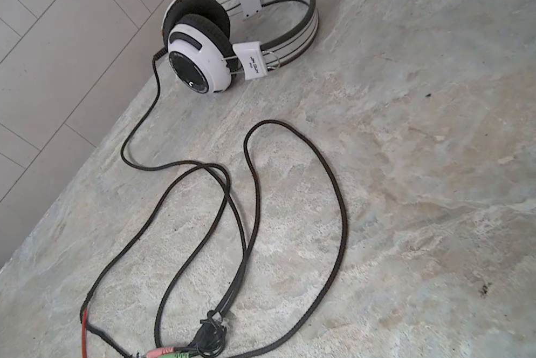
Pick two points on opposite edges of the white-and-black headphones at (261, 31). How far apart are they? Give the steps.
Real size ≈ 19.7 cm
Edge pixels: (167, 48), (318, 21)
Size in the image = √((318 − 167)² + (48 − 21)²) = 153 px
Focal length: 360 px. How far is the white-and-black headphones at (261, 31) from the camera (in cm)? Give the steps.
Distance from the camera = focal length × real size ÷ size in the image = 360 × 19.7 ÷ 153 = 46.4 cm
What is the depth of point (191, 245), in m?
0.41
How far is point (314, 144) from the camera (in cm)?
39.2
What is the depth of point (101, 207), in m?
0.54
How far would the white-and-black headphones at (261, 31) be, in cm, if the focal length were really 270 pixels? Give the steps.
Distance from the camera = focal length × real size ÷ size in the image = 270 × 19.7 ÷ 153 = 34.8 cm
